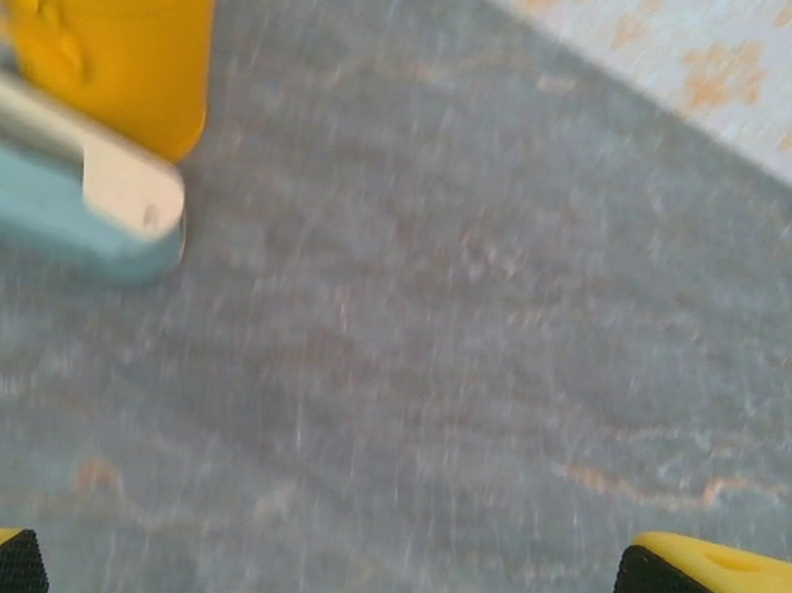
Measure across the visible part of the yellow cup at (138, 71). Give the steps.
Actual size ≈ 8.2 cm
Endpoints: (21, 71), (207, 71)
Size in the image = 207 − 21 = 186 px
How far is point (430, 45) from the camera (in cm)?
40.3
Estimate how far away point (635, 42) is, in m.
0.420
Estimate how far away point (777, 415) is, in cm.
35.1
